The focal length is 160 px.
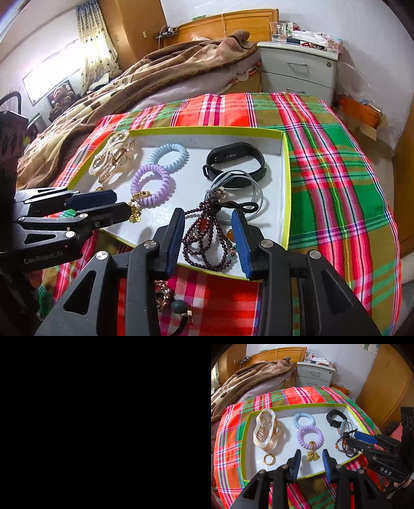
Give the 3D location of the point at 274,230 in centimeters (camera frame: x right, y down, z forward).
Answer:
(5.8, 5.4, 12.6)

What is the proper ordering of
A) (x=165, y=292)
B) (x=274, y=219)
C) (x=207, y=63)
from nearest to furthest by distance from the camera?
(x=165, y=292) < (x=274, y=219) < (x=207, y=63)

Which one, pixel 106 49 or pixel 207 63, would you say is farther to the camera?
pixel 106 49

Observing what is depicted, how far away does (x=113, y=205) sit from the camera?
0.125 m

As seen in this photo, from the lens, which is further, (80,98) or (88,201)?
(80,98)

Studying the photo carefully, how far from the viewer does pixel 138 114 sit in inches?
13.83

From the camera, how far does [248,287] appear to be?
0.100 meters

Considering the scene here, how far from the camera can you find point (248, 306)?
88 mm

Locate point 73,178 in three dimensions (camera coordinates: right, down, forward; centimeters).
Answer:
(-20.4, 1.5, 19.0)

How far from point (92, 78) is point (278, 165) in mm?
2702

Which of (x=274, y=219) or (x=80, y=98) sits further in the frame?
(x=80, y=98)

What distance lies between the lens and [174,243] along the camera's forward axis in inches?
3.25

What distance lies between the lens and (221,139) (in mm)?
200

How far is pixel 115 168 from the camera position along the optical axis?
0.203 metres

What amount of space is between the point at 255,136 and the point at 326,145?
10.7 centimetres

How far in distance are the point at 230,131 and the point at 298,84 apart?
0.700 meters

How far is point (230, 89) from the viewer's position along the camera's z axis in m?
0.696

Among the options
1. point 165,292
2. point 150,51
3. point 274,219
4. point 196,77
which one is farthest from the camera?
point 150,51

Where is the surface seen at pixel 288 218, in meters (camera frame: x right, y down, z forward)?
(0.057, 0.035, 0.100)

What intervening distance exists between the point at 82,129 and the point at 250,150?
0.531 metres

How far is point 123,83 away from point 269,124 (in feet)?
3.485

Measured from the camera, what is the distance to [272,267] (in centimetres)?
5.9

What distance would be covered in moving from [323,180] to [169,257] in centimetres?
16.8
